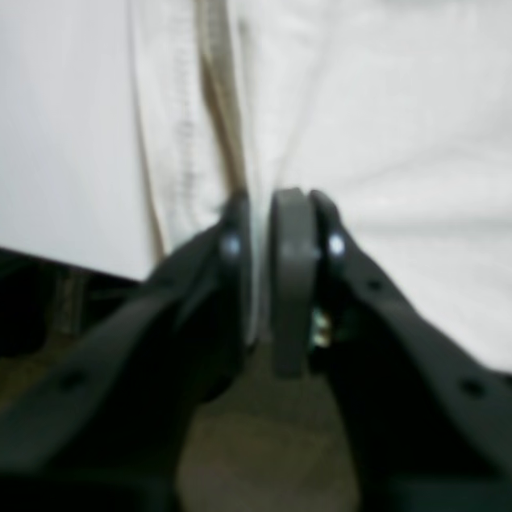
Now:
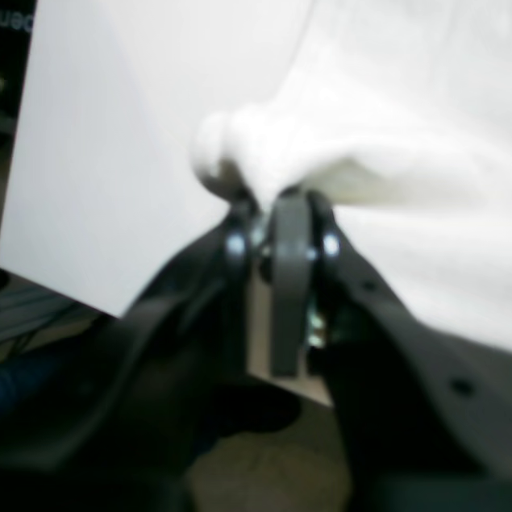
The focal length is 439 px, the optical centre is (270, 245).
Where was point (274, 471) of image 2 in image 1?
[212, 443]
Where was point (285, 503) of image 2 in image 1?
[227, 474]
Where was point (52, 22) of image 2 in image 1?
out of view
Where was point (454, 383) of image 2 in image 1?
on the gripper
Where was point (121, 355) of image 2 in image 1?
on the gripper
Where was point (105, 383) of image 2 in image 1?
on the gripper
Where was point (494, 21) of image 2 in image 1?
out of view
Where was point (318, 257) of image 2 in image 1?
on the gripper
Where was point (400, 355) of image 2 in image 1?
on the gripper
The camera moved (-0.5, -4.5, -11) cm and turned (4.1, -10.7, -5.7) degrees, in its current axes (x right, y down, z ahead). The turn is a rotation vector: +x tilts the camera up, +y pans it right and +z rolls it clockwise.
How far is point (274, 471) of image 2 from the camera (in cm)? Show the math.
Same point in image 1: (212, 443)
Lens distortion: small
Corrected for the turn = (212, 443) rotated by (-4.1, 10.7, 5.7) degrees = (272, 477)
Parallax in y = 477 - 471 = 6 px, too small to triangulate
Depth by eye: about 101.1 cm
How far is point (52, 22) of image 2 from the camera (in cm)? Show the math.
Same point in image 1: out of view, so can't triangulate
Depth by eye: about 26.6 cm
